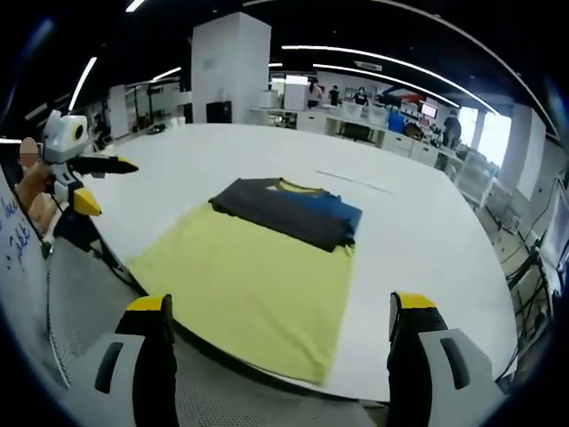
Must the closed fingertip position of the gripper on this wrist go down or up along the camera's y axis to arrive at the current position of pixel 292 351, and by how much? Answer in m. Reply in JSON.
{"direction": "down", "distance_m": 0.115}

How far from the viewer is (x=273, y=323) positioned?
0.220 meters

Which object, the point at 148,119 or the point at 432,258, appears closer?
the point at 432,258

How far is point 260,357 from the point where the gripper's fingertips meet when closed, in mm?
135

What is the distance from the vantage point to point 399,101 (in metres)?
3.994

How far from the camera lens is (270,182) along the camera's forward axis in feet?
1.721

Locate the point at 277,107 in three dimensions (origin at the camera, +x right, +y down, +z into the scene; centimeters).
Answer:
(-4.7, -156.1, 243.1)

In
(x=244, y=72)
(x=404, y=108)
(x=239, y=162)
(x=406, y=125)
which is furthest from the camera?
(x=404, y=108)

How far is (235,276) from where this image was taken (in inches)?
11.00

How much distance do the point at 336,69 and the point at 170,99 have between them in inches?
213.33

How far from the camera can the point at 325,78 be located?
4930mm

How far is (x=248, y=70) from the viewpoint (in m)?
2.369

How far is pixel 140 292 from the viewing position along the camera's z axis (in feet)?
0.770

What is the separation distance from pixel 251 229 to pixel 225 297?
0.155m

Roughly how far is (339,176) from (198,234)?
0.466 m

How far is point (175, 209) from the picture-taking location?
0.413 m

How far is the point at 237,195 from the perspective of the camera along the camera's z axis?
1.514 ft

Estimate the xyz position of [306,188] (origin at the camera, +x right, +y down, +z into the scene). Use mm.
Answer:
(69, -73, 514)

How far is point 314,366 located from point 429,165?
2592 mm

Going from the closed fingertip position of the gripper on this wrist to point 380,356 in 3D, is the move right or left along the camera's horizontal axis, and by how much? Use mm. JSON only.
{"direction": "right", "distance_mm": 123}

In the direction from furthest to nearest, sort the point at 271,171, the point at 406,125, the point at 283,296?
the point at 406,125 > the point at 271,171 > the point at 283,296

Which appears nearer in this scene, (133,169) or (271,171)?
(133,169)

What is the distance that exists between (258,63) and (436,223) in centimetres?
345.2

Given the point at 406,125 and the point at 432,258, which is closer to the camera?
the point at 432,258

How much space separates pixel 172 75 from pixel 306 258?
656.1 cm

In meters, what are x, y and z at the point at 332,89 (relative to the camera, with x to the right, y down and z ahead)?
(1.684, -4.130, 5.070)

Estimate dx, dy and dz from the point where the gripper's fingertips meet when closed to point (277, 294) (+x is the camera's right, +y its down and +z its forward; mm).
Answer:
(-16, 61, 131)
